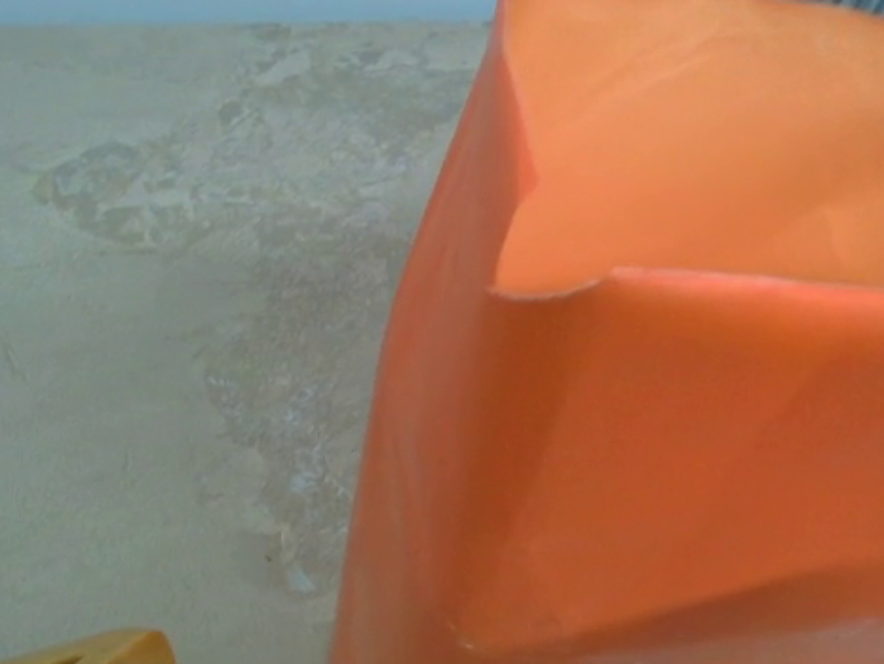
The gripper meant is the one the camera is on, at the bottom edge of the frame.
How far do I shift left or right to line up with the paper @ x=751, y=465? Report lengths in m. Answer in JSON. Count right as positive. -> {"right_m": 0.025}
